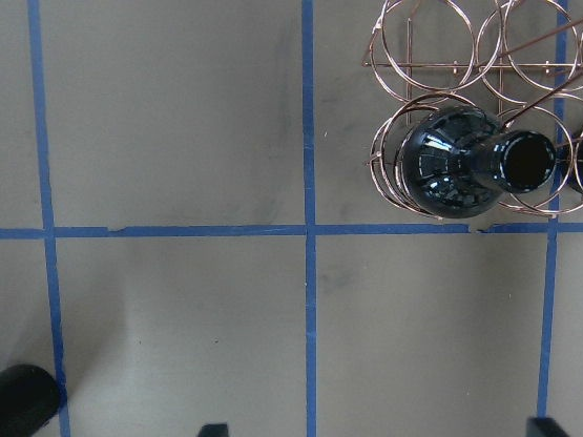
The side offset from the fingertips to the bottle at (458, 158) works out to 56 millimeters to the right.
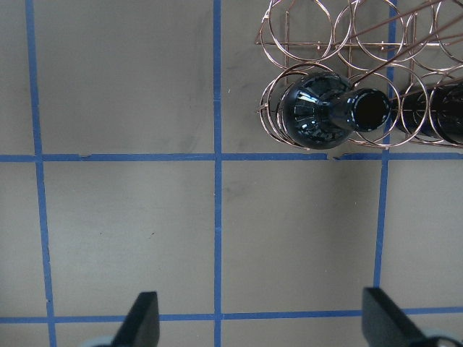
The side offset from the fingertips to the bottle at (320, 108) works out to 60 millimeters to the right.
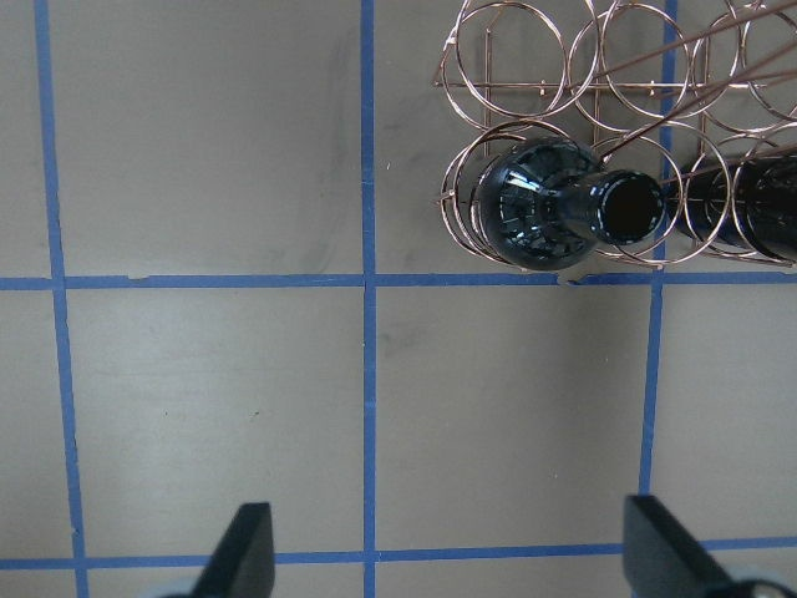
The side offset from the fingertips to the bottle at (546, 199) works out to 58 millimeters to the right.
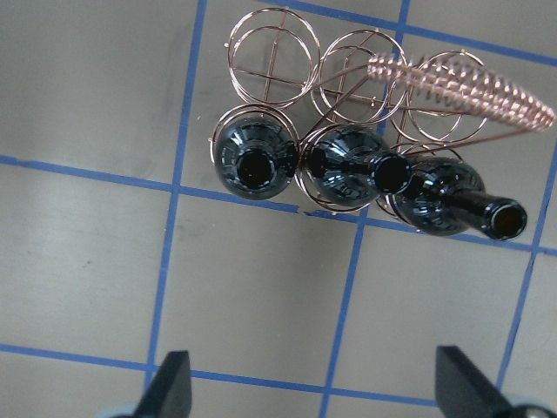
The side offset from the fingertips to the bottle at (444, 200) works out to 120 millimeters to the right.
